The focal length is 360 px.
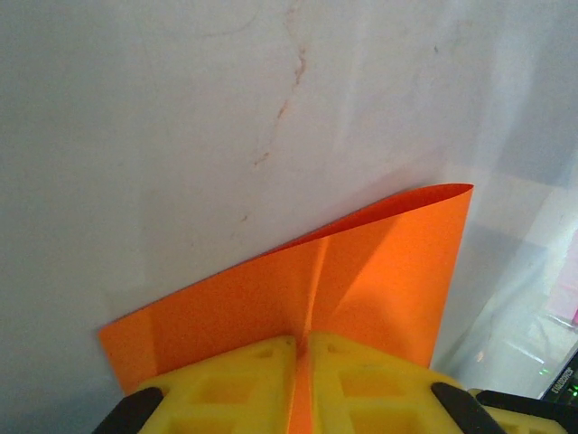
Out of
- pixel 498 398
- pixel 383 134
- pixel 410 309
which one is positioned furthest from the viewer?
pixel 498 398

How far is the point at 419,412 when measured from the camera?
0.188 ft

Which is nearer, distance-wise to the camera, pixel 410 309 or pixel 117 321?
pixel 117 321

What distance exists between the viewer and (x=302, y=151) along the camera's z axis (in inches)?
2.88

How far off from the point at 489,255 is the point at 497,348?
0.092m

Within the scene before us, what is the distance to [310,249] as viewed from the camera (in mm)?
82

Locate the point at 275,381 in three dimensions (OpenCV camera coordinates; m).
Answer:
(-0.003, 0.031, 0.067)

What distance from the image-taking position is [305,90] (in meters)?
0.069

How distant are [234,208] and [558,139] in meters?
0.163

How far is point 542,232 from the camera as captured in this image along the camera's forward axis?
0.620ft

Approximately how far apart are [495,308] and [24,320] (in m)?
0.200

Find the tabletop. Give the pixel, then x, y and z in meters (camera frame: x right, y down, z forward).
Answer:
(135, 135), at (-0.023, -0.012, 0.053)

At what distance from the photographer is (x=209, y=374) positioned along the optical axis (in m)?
0.071

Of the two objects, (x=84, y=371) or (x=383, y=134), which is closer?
(x=84, y=371)

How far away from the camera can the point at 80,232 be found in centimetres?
5.3

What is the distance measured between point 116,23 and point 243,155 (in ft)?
0.091

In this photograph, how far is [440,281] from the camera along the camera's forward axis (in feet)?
0.396

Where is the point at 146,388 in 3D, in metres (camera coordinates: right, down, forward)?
(-0.026, 0.031, 0.064)
